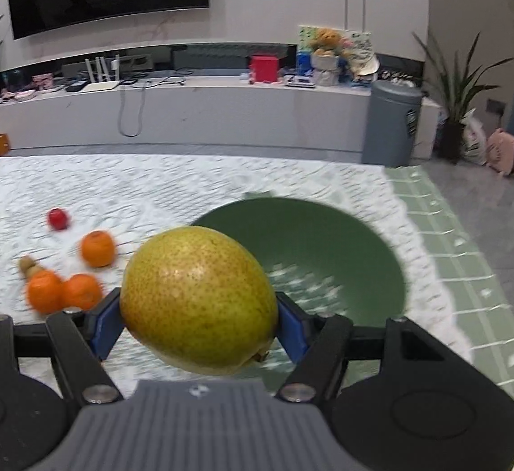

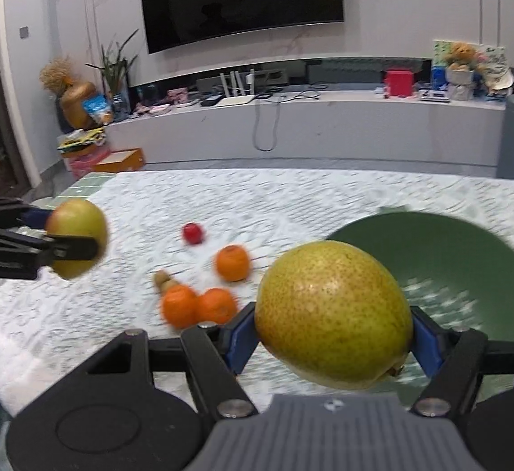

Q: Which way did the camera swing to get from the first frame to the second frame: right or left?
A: Left
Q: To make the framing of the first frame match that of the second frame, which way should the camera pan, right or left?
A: Left
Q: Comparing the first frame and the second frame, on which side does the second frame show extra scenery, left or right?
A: Left
